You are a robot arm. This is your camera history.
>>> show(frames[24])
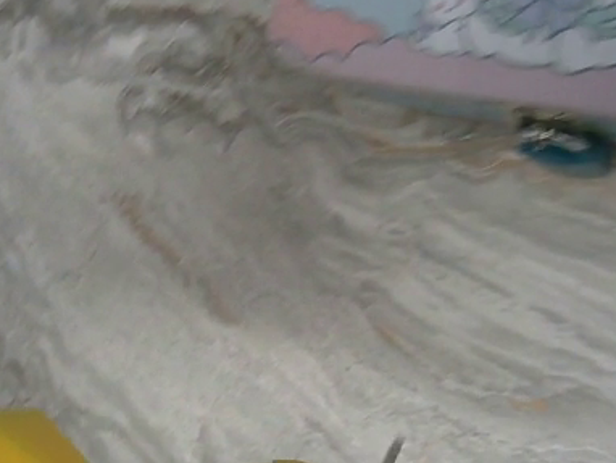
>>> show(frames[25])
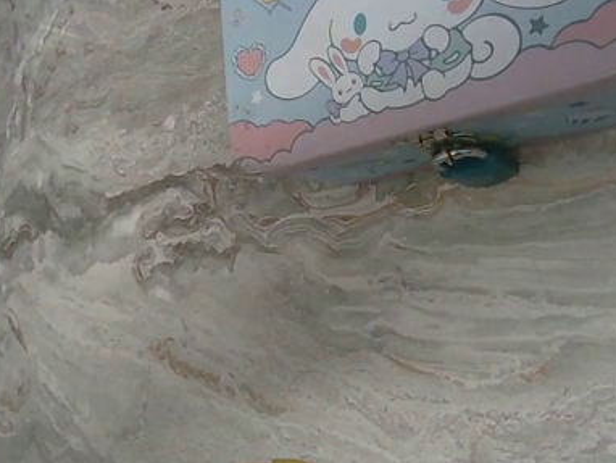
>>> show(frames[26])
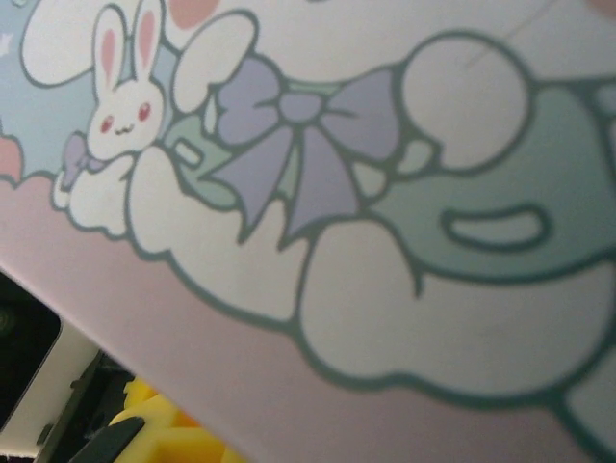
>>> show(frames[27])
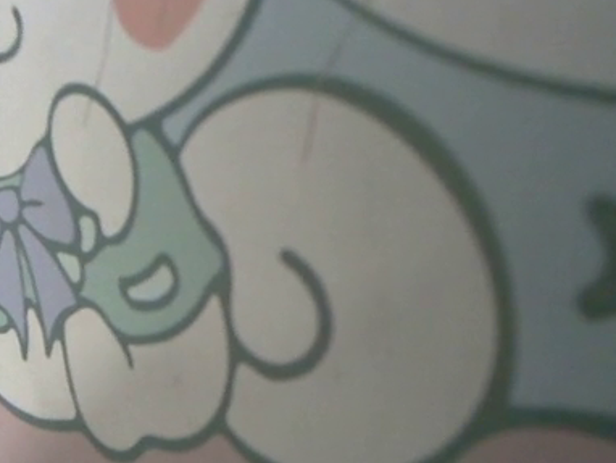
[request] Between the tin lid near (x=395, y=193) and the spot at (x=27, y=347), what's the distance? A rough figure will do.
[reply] 0.05 meters
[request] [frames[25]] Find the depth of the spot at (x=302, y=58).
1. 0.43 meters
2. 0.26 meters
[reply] 2.
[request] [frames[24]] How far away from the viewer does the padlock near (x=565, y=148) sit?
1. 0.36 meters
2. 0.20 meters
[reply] 2.
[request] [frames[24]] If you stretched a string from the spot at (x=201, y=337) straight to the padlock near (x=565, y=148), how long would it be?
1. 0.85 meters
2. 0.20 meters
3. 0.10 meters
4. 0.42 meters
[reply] 2.
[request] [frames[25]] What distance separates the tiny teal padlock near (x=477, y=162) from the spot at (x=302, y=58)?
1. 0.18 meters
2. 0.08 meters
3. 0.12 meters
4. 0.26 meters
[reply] 2.
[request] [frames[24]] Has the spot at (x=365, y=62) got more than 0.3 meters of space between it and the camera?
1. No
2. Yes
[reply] 1.
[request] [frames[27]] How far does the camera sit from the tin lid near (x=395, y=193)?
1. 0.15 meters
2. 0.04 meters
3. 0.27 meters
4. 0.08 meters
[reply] 2.
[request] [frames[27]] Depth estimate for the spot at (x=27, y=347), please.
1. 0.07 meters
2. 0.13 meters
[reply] 1.
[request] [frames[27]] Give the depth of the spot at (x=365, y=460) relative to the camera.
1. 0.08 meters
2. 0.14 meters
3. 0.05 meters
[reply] 3.
